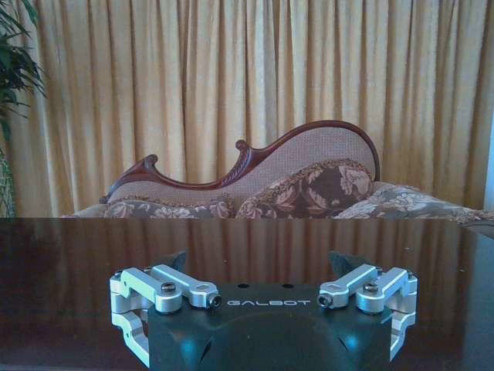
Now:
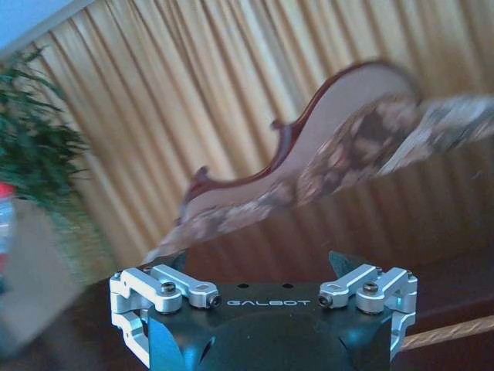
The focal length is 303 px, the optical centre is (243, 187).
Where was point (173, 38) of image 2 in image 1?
[179, 22]
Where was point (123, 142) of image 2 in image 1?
[83, 98]
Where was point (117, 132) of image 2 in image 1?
[81, 85]
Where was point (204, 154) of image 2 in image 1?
[162, 144]
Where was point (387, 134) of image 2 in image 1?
[340, 194]
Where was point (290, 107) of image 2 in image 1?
[261, 136]
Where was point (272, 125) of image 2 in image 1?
[238, 145]
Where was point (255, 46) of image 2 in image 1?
[253, 66]
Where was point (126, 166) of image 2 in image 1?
[75, 123]
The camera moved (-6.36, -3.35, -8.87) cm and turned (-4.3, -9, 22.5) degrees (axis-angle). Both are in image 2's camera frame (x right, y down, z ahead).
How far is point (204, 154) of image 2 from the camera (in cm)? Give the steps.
In image 1: (162, 144)
Lens distortion: small
Without the rotation = (162, 144) rotated by (4.3, 9, -22.5) degrees = (195, 147)
Parallax in x = 195 - 204 = -9 px, too small to triangulate
Estimated depth ≈ 255.0 cm
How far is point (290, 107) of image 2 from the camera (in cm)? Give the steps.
In image 1: (261, 136)
Lens distortion: small
Without the rotation = (261, 136) rotated by (4.3, 9, -22.5) degrees = (283, 99)
Parallax in y = 99 - 107 = -8 px, too small to triangulate
Estimated depth ≈ 231.1 cm
